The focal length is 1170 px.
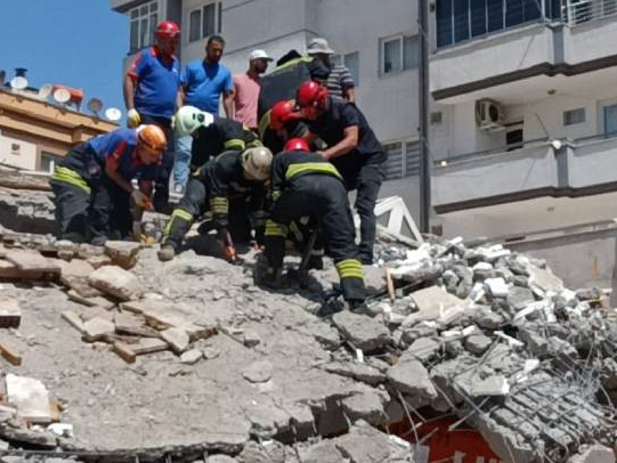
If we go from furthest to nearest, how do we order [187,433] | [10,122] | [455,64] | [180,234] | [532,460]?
[10,122] → [455,64] → [180,234] → [532,460] → [187,433]

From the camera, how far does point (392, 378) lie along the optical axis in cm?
717

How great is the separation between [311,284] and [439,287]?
0.95m

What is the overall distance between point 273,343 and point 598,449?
213 centimetres

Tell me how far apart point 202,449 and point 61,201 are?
362cm

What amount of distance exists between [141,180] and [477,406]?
361 centimetres

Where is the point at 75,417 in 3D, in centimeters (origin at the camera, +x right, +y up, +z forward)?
(-118, -95, 586)

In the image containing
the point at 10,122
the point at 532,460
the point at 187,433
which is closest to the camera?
the point at 187,433

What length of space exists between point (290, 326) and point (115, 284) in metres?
1.20

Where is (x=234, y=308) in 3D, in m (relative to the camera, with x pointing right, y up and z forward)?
(-0.51, -0.53, 7.95)

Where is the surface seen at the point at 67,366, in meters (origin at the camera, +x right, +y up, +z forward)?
(-1.35, -0.76, 6.47)

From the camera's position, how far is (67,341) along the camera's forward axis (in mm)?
6836

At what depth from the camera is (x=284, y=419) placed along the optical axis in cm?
649

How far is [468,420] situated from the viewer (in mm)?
7308

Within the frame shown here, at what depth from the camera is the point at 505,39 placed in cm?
2236

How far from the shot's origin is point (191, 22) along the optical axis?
95.8 ft

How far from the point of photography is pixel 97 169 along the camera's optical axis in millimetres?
8931

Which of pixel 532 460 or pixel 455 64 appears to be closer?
pixel 532 460

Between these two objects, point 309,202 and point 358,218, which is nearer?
point 309,202

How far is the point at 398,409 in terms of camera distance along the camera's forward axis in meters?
7.25

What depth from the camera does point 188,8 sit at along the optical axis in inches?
1153

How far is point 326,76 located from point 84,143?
7.40 feet

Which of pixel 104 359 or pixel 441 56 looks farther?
pixel 441 56
